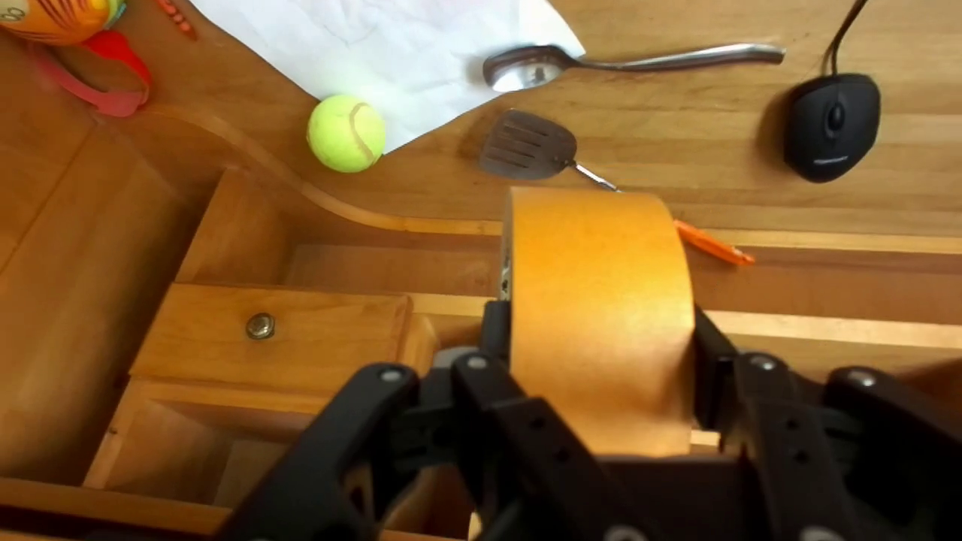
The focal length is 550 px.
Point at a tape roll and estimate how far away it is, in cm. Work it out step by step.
Position in the image: (600, 303)
Edges: (511, 321), (693, 321)
Apparent span = 693 - 511 = 182 px
Actual span ≈ 4.8 cm
Depth = focal length · actual span / apparent span = 550 · 4.8 / 182 = 14.5 cm
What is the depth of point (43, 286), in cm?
46.3
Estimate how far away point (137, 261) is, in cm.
55.5
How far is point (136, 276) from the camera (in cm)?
55.6
